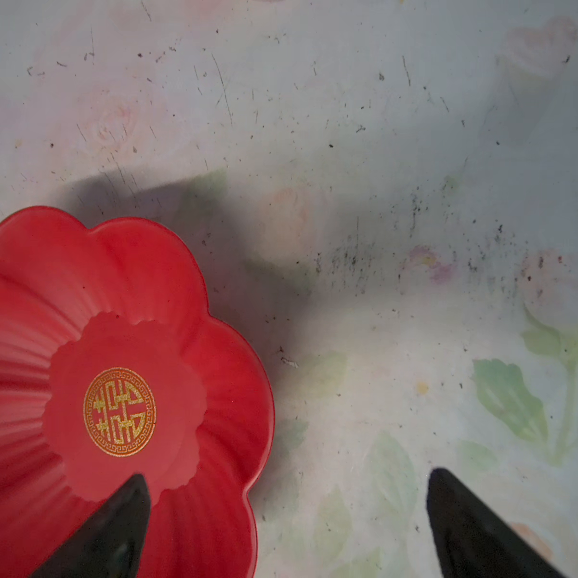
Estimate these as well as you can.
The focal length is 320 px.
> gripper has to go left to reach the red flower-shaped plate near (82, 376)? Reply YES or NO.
YES.
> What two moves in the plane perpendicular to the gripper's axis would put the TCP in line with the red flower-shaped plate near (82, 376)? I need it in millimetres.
Shift 143 mm left and 64 mm down.
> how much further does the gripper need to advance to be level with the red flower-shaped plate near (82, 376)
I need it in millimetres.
I'd say 121 mm.
